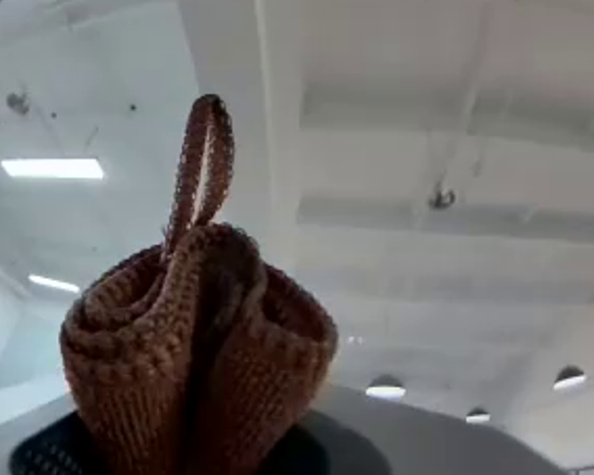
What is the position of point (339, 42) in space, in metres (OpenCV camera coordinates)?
(0.399, -1.405, 2.200)

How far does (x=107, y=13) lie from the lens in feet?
5.798

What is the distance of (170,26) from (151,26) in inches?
6.65

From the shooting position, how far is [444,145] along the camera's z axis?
306.0 centimetres

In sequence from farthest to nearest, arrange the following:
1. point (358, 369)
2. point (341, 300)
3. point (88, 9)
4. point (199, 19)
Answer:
point (358, 369), point (341, 300), point (88, 9), point (199, 19)

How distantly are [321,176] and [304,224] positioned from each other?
0.801 m

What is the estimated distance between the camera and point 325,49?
2.294 meters

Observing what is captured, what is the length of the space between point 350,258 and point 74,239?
4.899m

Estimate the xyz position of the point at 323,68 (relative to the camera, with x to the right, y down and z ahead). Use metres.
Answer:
(0.278, -1.341, 2.447)

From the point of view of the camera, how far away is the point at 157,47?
223.8cm

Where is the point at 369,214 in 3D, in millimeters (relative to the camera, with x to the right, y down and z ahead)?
(859, -264, 3955)

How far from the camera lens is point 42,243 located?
5202 millimetres

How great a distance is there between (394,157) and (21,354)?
811.7cm

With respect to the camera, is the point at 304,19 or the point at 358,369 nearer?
the point at 304,19

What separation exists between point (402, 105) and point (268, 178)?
199.6 cm

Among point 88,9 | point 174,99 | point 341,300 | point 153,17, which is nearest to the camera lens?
point 88,9

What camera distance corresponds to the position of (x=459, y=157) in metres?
3.168

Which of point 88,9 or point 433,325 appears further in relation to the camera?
point 433,325

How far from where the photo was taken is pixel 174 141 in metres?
3.133

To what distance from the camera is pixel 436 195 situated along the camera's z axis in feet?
8.060

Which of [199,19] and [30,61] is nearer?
[199,19]

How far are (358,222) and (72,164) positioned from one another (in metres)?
3.261

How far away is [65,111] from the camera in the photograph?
2.704 meters
